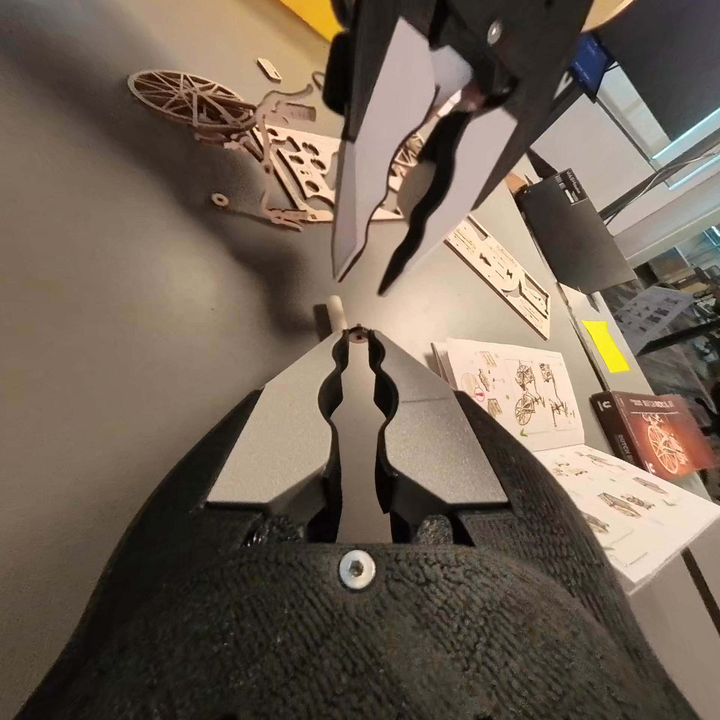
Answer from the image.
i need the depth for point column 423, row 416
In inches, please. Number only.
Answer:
3.4
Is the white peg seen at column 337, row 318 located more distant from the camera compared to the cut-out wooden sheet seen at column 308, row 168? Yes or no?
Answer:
no
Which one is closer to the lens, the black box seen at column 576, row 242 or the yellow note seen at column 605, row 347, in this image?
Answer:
yellow note
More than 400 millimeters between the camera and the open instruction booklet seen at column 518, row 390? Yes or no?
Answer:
no
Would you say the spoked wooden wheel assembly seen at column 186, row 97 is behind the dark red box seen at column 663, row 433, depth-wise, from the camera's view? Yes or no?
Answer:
no
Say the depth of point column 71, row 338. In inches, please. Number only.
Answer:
4.6
